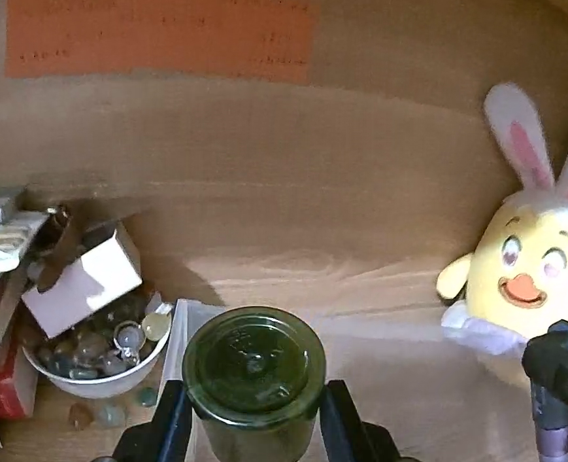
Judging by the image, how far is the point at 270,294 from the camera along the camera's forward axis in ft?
1.167

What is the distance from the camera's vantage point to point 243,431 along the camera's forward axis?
0.316ft

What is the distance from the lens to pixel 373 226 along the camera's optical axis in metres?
0.355

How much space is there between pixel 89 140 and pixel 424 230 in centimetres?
30.2

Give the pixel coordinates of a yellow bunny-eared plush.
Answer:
[545,286]

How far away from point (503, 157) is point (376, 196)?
0.496 ft

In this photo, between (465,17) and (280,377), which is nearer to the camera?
(280,377)

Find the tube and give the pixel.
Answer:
(553, 444)

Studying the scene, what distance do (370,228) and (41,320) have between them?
0.274m

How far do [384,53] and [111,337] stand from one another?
0.916ft

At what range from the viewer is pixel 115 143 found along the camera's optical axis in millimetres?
254

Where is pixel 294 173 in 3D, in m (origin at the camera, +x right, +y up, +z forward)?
(0.008, 0.045, 0.307)

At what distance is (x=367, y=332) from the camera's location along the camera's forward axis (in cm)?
32.8

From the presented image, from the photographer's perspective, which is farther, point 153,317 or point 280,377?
point 153,317

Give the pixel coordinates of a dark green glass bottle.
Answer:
(253,384)

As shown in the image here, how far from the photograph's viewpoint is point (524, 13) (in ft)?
0.932

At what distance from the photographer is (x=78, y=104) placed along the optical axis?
0.765 feet

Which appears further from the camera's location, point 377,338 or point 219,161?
point 377,338

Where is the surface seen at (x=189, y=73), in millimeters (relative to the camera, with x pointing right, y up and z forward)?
(-61, 106, 248)

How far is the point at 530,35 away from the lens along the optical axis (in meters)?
0.296
